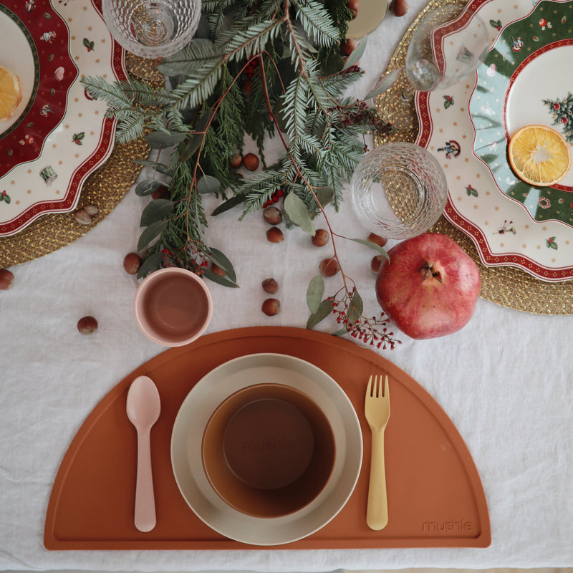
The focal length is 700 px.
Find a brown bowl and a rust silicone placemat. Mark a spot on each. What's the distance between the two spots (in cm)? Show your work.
Brown bowl: at (268, 450), depth ≈ 71.1 cm
Rust silicone placemat: at (409, 455), depth ≈ 73.3 cm
Offset across the image ≈ 14.7 cm
Depth offset = 73.3 - 71.1 = 2.2 cm
Total distance = sqrt(offset across the image^2 + depth offset^2) = sqrt(14.7^2 + 2.2^2) = 14.9 cm
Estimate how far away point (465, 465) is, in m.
0.74
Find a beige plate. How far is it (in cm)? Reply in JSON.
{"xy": [198, 422], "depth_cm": 70.9}
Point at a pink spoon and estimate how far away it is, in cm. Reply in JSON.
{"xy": [143, 423], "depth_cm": 72.4}
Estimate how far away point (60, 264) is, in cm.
75.0
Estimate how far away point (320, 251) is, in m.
0.76
